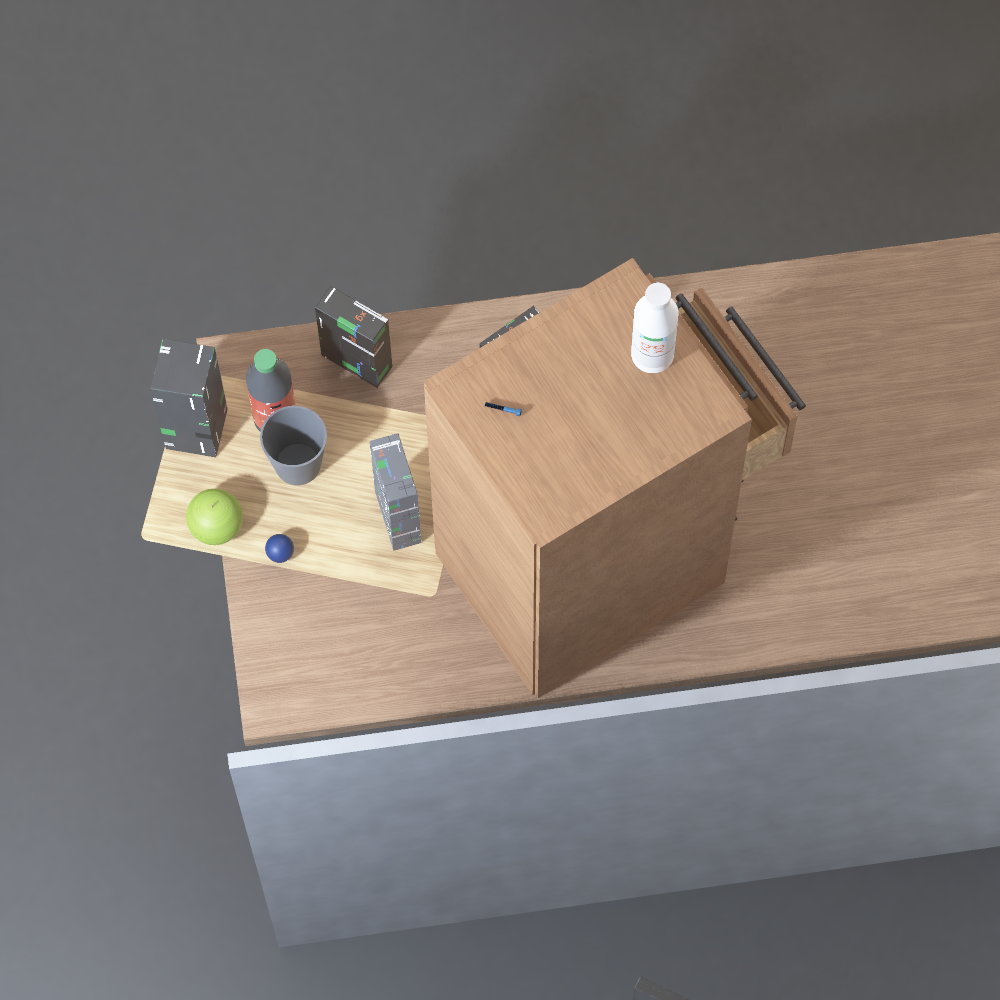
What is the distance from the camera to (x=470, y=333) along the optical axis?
4.631m

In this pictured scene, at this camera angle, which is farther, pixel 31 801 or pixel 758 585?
pixel 31 801

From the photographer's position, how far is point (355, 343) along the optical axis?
449.9 cm

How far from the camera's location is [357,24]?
5520mm

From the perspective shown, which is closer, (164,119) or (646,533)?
(646,533)

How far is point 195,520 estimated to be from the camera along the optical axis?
4.461 m

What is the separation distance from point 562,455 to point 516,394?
0.097 meters

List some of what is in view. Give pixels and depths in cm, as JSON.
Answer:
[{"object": "box", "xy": [395, 491], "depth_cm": 434.6}]

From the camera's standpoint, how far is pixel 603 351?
400.0 cm

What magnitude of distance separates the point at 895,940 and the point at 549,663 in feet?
3.011

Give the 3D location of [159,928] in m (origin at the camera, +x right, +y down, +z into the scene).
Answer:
(-0.512, 0.645, 4.943)

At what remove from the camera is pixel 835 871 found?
4969 mm

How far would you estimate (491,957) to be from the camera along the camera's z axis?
16.152ft

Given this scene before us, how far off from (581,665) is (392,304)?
1.092 m

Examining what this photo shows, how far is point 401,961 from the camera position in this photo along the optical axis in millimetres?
4922

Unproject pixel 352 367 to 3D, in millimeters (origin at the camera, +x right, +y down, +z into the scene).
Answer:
(-206, -185, 4587)

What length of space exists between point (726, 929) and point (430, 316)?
104.8cm

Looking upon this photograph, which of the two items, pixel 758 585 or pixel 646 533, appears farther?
pixel 758 585
